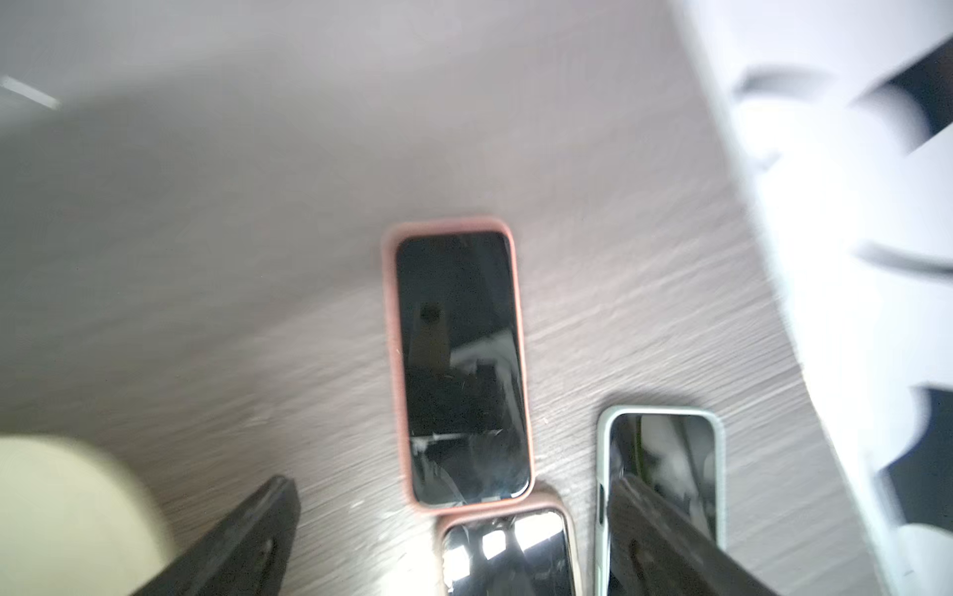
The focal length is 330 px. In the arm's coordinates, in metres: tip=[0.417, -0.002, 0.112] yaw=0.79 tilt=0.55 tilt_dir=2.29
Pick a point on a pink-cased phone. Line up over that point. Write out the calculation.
Pink-cased phone: pixel (457, 360)
Where the gripper would land: (459, 409)
Offset right in the image ≈ -0.001 m
Offset up in the image ≈ 0.025 m
Image right, in the arm's axes = (cos(yaw), sin(yaw)) = (cos(0.79), sin(0.79)) = (0.704, 0.710)
Image up, in the arm's axes = (-sin(yaw), cos(yaw)) = (-0.710, 0.704)
Move = offset right × image right + offset up × image up = -0.001 × (0.704, 0.710) + 0.025 × (-0.710, 0.704) = (-0.018, 0.017) m
Goal = tip + move = (0.417, -0.002) + (-0.018, 0.017) = (0.399, 0.015) m
Distance to move = √((-0.018)² + 0.017²) = 0.025 m
Lined up to begin with (within 0.02 m)? 0.025 ≥ 0.02, so no
